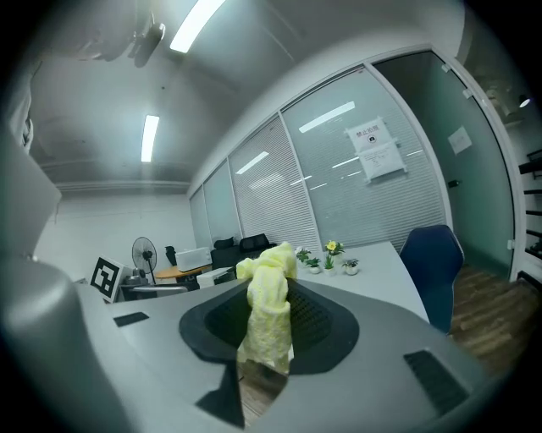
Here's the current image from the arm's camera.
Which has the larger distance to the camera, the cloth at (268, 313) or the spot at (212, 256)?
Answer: spot at (212, 256)
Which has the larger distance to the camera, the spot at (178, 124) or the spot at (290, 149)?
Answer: spot at (178, 124)
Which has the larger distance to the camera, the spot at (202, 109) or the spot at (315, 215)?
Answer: spot at (202, 109)
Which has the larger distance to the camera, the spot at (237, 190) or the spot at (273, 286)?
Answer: spot at (237, 190)
